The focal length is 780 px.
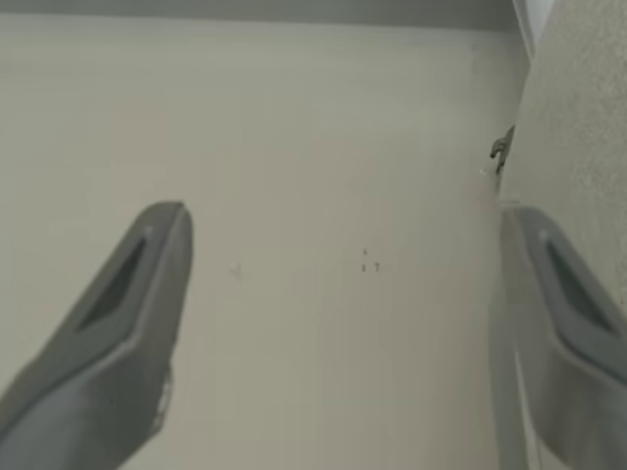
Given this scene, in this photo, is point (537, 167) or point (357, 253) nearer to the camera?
point (537, 167)

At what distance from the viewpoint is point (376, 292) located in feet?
1.577

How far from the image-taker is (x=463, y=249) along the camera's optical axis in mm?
501

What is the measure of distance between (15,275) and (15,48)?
0.784 ft

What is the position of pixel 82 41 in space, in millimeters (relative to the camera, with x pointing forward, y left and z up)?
(639, 193, 163)

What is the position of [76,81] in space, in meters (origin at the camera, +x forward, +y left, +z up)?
(0.607, 0.188, 0.123)

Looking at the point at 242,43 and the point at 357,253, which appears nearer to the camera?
the point at 357,253

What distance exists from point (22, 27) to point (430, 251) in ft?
1.323

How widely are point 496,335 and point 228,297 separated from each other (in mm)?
162

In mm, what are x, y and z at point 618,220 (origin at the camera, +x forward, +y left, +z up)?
(219, -86, 4)

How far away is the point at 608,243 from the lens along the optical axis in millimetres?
223

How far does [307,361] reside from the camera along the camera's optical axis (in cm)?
45.2

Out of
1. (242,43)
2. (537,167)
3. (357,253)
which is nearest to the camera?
(537,167)

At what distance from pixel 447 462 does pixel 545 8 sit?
1.054ft

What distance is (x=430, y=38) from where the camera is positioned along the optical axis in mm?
638

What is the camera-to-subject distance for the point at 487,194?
0.531 meters

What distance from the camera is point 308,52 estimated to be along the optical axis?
628mm

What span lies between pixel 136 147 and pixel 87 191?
50mm

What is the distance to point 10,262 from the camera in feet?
1.626

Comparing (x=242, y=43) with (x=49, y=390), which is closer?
(x=49, y=390)

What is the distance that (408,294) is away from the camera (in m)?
0.481

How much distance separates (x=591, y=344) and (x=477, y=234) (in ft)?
1.411

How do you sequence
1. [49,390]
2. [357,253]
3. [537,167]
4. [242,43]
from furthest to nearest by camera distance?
[242,43] > [357,253] > [537,167] > [49,390]
